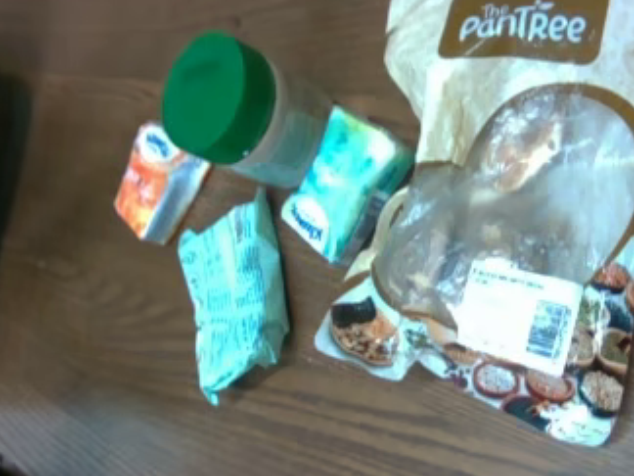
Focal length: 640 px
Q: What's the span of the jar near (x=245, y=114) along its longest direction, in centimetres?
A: About 9.1 cm.
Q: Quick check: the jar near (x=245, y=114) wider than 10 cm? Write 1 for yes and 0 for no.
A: 0
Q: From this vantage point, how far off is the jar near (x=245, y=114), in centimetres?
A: About 32.4 cm.
